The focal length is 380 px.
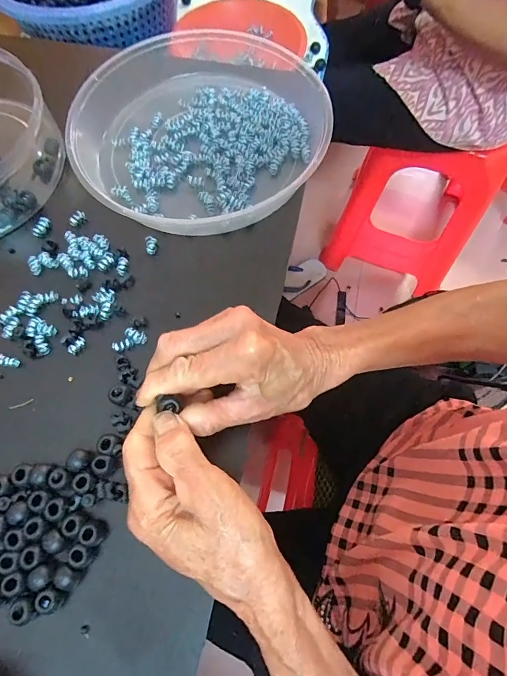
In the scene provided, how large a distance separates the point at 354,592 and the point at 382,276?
96.4 cm

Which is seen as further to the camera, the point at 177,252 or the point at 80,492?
the point at 177,252

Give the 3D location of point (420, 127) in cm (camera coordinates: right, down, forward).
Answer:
(29.6, -37.3, 67.5)

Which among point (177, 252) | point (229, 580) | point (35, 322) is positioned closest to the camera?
point (229, 580)

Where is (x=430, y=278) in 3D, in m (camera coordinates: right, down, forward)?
(0.497, -0.168, 1.069)

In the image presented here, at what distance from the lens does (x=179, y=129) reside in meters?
0.376

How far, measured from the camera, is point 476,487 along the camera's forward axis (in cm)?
26.8

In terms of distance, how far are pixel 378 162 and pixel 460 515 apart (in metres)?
0.778

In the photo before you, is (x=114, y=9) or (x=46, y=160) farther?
(x=114, y=9)

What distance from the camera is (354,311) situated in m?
1.141

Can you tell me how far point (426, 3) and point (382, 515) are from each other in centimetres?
66.2

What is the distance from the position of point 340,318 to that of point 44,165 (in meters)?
0.902

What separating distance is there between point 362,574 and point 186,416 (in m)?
0.215

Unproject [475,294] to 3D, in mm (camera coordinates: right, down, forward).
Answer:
(181, -35, 310)

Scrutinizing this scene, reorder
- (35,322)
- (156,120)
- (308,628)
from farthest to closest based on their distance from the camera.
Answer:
(156,120)
(35,322)
(308,628)

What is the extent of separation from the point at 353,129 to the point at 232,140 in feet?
1.523

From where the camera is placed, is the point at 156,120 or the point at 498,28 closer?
the point at 156,120

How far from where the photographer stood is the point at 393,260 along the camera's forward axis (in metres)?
1.052

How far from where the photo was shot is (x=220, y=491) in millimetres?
199

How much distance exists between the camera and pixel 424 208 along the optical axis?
1301mm

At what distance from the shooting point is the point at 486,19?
513mm

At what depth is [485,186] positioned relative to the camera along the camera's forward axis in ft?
2.685

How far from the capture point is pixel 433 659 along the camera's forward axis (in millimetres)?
208
